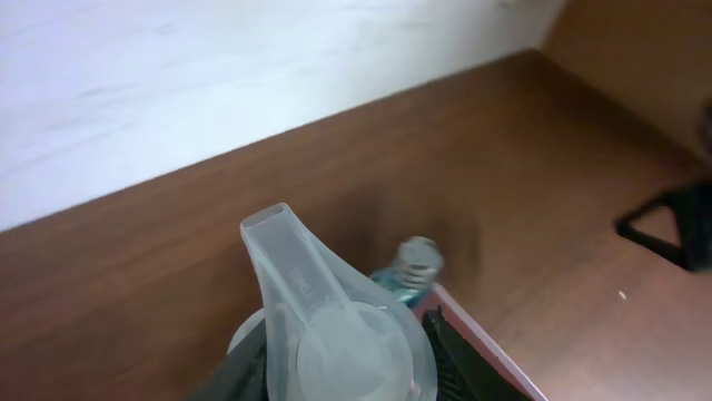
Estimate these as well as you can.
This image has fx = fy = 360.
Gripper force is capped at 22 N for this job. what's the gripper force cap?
The gripper force is capped at 22 N.
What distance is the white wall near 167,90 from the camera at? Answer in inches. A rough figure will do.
~17 inches.
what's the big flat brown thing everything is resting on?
a tabletop
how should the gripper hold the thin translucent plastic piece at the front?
Grip it gently so the thin plastic doesn't bend or crack.
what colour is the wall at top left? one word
White
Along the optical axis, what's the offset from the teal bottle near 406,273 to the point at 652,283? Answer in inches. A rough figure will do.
~9 inches.
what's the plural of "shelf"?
The plural of "shelf" is "shelves".
